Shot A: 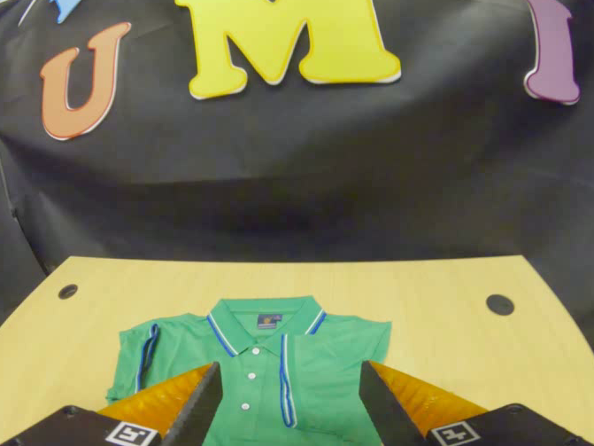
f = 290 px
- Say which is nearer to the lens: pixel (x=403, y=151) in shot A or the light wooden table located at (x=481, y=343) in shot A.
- The light wooden table located at (x=481, y=343) in shot A.
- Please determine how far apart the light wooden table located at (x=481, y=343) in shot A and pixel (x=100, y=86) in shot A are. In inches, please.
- 33.0 inches.
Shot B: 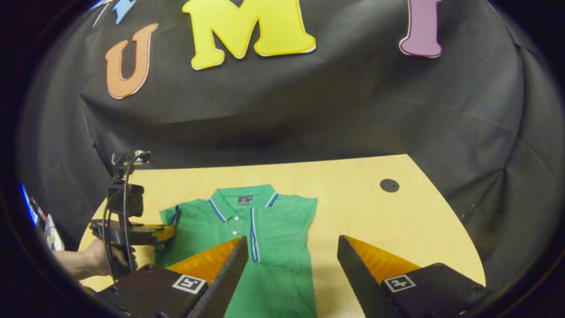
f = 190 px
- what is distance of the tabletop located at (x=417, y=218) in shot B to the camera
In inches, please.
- 12.1 inches.
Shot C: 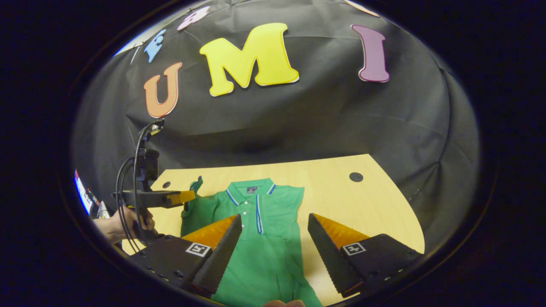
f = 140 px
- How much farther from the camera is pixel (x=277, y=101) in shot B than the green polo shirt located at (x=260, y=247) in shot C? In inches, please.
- 8.4 inches.
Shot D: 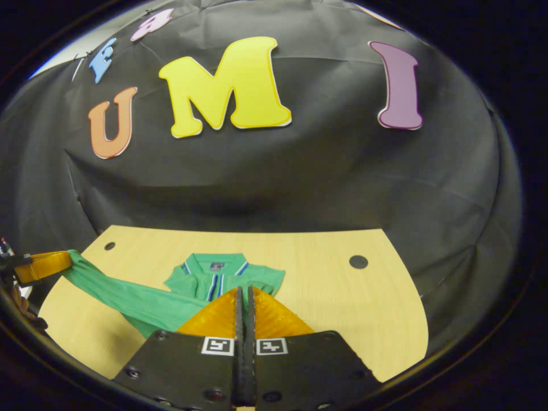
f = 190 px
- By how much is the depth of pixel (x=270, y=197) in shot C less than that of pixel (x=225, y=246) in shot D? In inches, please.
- 4.6 inches.
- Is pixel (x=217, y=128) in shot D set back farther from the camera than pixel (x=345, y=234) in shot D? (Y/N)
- N.
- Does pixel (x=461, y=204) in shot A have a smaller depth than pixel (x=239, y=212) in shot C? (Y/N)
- N.
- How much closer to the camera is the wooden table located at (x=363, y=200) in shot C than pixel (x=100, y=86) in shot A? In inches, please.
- 3.6 inches.
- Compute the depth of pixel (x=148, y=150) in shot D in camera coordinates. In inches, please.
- 18.0 inches.
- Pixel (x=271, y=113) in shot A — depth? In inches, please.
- 16.4 inches.
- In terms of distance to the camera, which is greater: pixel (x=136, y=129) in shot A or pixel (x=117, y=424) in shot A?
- Pixel (x=136, y=129) in shot A.
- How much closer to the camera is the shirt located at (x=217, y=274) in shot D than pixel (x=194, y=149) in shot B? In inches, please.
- 8.0 inches.
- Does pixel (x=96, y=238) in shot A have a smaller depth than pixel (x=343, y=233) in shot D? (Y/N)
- N.
